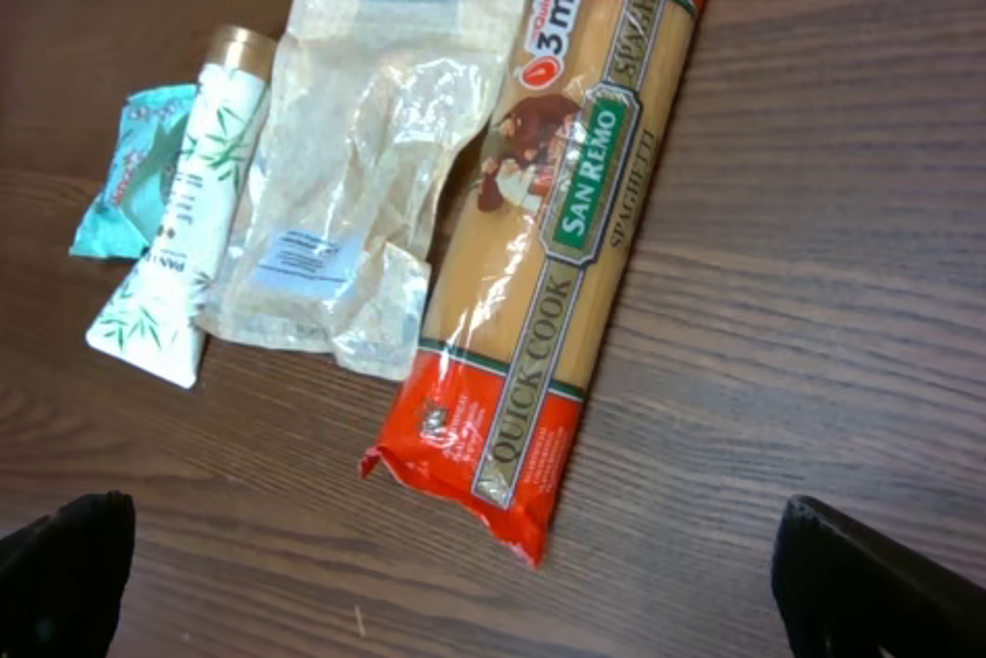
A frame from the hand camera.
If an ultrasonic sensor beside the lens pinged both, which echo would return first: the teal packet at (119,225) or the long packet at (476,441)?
the long packet

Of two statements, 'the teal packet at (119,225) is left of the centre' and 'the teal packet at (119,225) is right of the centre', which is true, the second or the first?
the first

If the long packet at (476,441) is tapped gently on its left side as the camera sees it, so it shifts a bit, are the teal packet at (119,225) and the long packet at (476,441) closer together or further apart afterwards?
further apart

